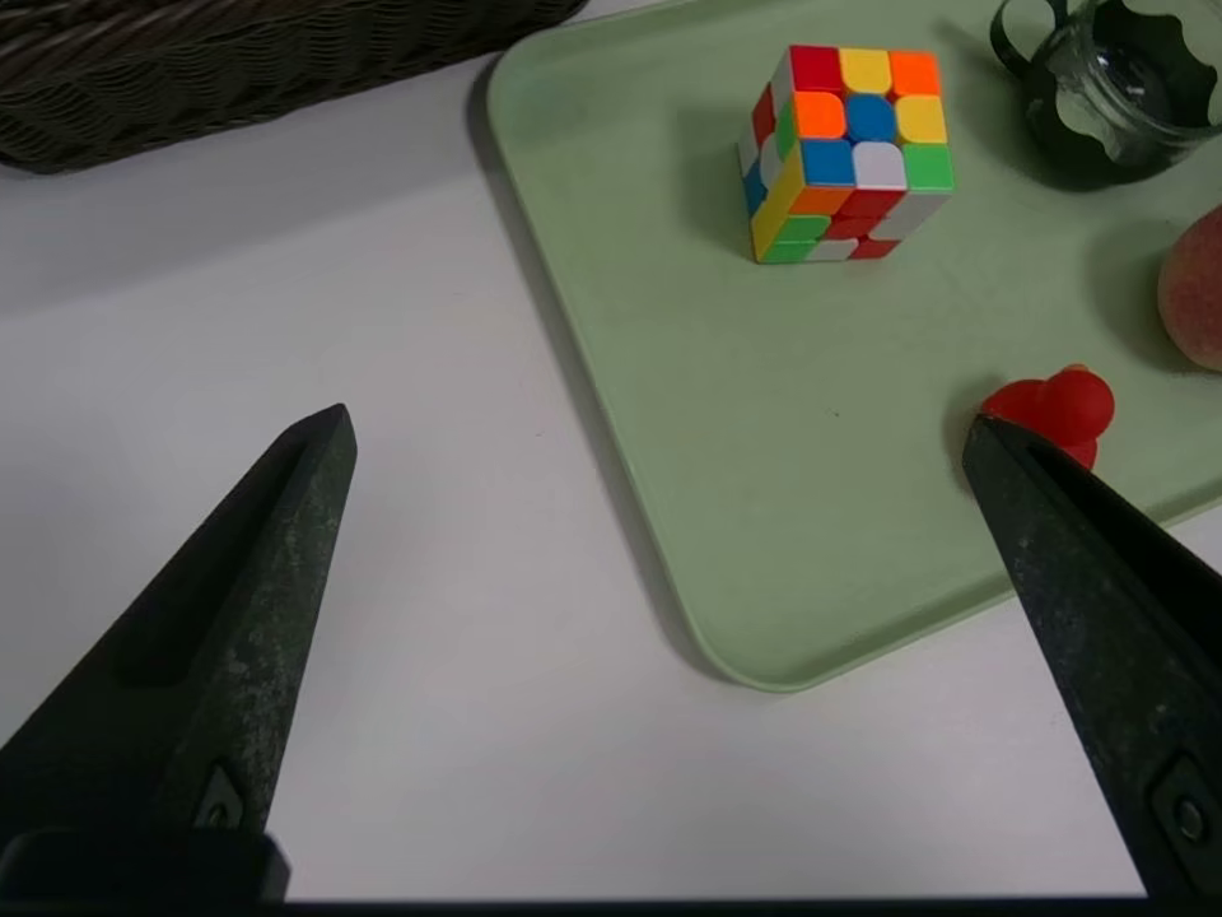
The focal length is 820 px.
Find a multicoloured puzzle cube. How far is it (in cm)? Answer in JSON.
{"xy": [842, 144], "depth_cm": 27.6}
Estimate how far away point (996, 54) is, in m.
0.351
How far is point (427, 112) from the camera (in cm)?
32.0
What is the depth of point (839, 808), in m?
0.284
